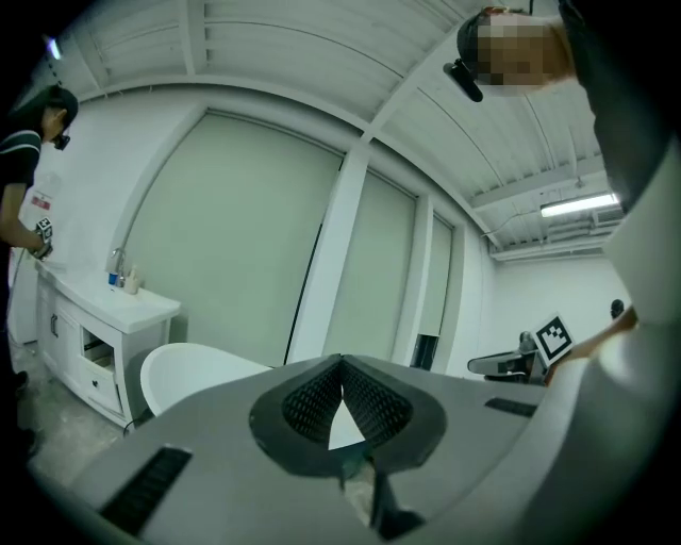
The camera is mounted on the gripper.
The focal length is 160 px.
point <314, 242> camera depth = 134.2 cm.
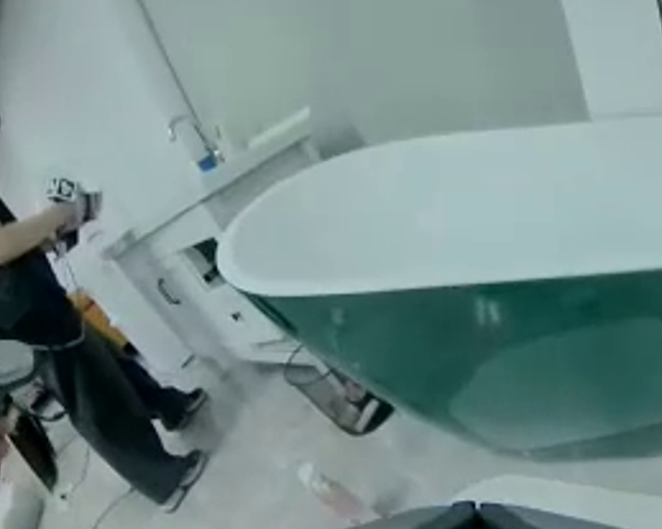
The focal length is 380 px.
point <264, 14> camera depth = 137.2 cm.
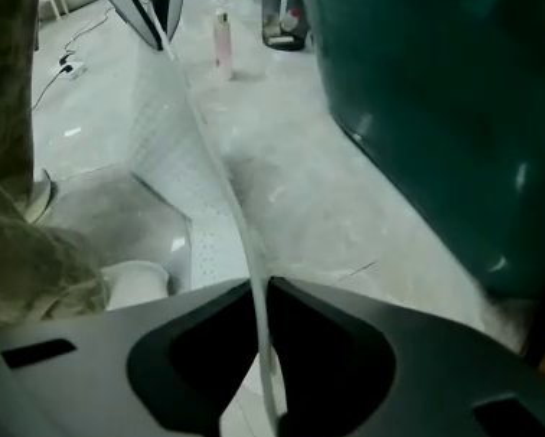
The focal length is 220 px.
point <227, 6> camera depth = 92.7 cm.
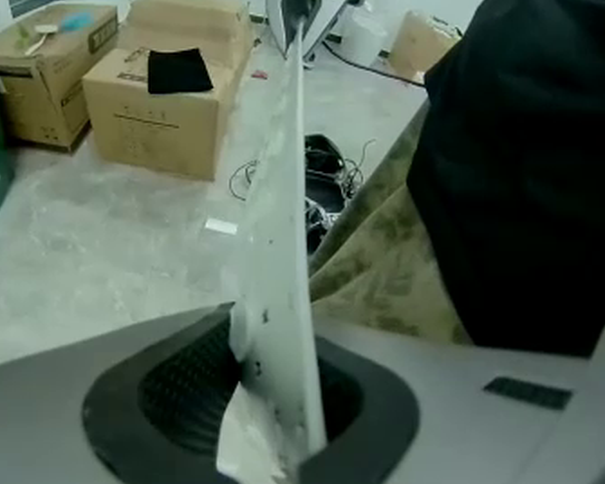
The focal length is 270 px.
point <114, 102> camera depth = 82.1 cm.
